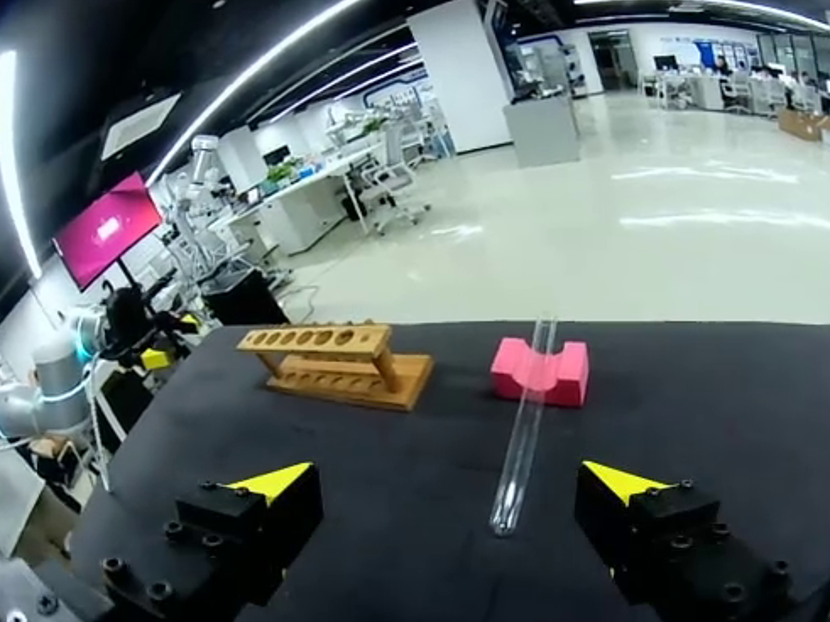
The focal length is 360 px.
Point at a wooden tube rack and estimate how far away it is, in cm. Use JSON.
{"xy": [357, 354], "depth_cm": 31.1}
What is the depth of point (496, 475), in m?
0.272
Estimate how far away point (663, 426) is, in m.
0.253
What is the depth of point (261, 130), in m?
4.928
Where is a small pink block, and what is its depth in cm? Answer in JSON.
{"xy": [560, 381], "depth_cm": 28.3}
